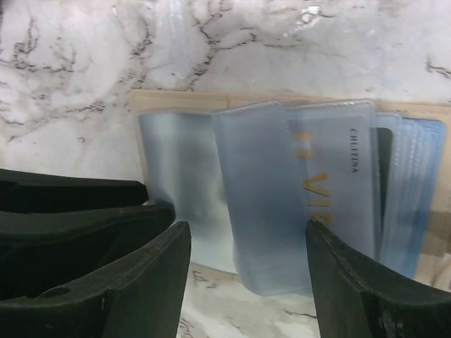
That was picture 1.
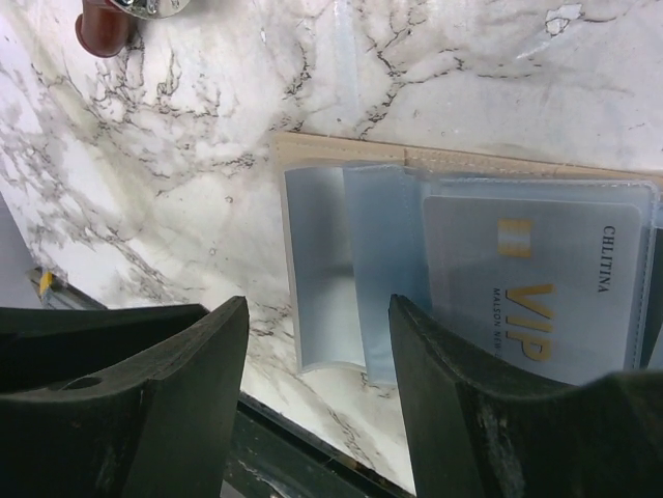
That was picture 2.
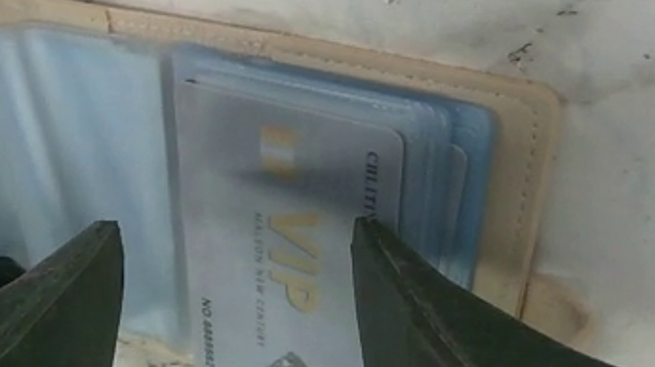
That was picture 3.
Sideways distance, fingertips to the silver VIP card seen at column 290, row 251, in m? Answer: 0.012 right
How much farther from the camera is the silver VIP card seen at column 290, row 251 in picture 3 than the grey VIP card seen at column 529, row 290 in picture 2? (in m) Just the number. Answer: 0.054
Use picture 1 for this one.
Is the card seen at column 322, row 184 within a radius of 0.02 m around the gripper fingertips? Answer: no
